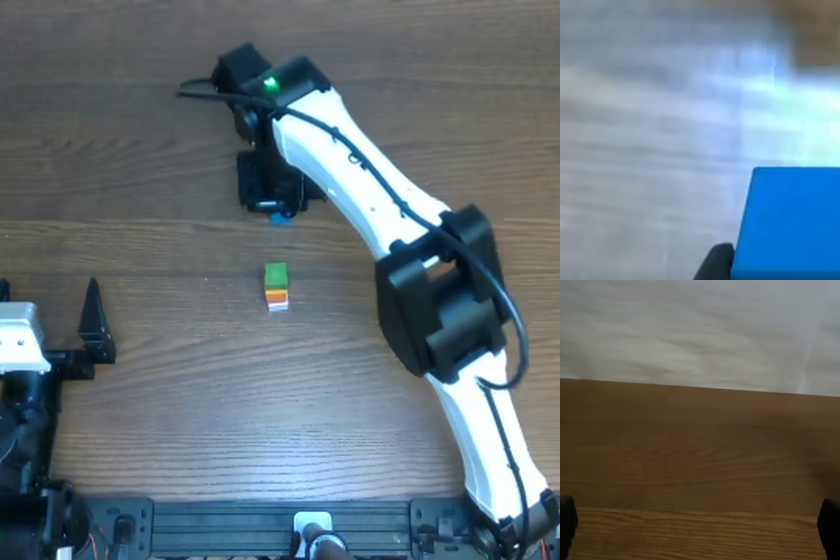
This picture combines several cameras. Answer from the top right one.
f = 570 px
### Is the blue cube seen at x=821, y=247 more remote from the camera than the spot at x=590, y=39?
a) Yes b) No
b) No

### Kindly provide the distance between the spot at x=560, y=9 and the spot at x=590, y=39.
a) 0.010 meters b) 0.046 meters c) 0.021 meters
a) 0.010 meters

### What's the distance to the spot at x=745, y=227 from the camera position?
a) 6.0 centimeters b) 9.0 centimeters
b) 9.0 centimeters

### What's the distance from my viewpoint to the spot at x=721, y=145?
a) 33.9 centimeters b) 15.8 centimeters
b) 15.8 centimeters

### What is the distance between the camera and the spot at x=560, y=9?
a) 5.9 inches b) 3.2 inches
a) 5.9 inches

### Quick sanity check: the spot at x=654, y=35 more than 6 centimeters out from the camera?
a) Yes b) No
a) Yes

